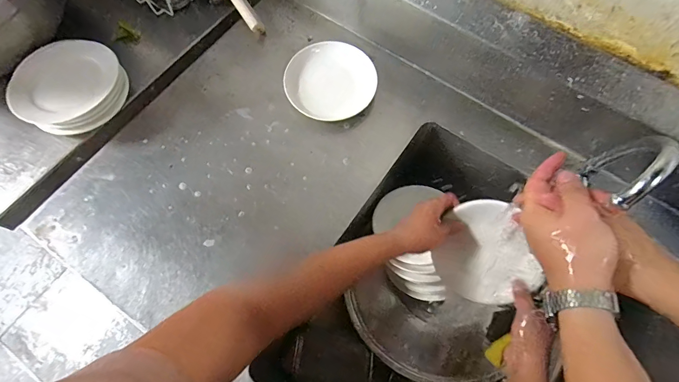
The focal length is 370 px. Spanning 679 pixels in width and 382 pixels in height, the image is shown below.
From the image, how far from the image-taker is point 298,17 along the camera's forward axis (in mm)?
676

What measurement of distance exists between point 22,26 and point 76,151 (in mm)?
205

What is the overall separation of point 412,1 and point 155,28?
0.473m

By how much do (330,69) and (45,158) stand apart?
464 mm

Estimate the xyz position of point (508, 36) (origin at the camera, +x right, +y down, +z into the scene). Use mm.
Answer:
(229, -209, 502)

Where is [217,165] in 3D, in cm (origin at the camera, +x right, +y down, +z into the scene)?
(-18.4, -3.9, 55.9)

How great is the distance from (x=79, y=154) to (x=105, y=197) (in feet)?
0.298

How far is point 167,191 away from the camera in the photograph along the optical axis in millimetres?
539

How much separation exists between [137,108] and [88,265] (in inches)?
10.08

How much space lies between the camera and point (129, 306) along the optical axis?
476 millimetres

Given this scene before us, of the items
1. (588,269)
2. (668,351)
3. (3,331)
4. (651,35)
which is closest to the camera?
(588,269)

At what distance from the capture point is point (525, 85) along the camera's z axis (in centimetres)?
53.3

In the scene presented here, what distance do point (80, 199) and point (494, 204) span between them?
1.874 feet

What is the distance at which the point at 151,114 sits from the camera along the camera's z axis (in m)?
0.594

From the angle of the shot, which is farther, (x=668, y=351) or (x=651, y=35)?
(x=668, y=351)

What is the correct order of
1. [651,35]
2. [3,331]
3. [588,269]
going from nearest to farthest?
1. [588,269]
2. [651,35]
3. [3,331]

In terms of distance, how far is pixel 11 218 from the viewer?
1.728ft

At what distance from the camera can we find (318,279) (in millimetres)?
394

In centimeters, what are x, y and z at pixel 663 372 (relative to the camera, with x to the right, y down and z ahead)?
(45.1, 25.3, 51.4)

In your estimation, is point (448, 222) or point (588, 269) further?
point (448, 222)

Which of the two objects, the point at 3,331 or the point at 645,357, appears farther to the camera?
the point at 3,331

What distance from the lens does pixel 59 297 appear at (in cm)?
135.5

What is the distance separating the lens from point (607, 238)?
32.6 centimetres
